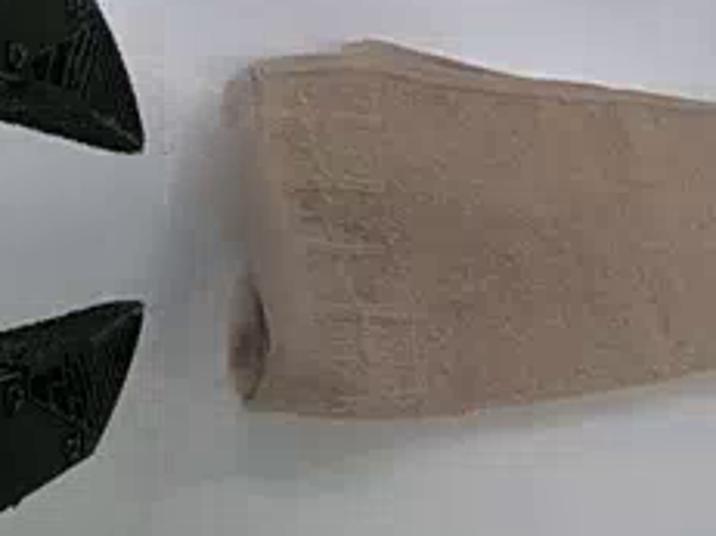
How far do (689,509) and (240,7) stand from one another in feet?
1.02

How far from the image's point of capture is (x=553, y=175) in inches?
12.86

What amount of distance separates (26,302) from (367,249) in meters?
0.13

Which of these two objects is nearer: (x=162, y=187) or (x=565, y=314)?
(x=162, y=187)

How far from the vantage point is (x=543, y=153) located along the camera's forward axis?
328 millimetres

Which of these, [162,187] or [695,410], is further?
[695,410]

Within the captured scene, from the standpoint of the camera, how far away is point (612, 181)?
0.34 m

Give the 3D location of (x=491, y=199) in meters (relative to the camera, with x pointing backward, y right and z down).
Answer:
(-0.306, 0.061, -0.032)

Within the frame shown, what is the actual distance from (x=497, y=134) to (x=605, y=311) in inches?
3.95

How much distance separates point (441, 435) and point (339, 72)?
6.35 inches

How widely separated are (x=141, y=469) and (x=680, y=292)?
271 mm

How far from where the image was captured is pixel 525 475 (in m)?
0.28

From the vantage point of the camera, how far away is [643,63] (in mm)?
406

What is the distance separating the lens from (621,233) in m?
0.34

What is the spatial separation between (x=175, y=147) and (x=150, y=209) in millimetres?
30

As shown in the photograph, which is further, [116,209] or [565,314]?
[565,314]

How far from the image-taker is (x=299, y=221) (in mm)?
270

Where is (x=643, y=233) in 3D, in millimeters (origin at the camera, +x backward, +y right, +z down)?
(-343, 148, -18)

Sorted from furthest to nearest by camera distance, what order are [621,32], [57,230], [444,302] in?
[621,32], [444,302], [57,230]

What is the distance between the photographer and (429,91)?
1.011 feet

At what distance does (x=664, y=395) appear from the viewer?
32.8 cm

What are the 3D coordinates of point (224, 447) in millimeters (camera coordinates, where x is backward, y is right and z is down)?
(-244, -47, 64)

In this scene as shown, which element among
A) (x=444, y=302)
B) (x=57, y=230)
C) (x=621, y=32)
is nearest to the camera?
(x=57, y=230)
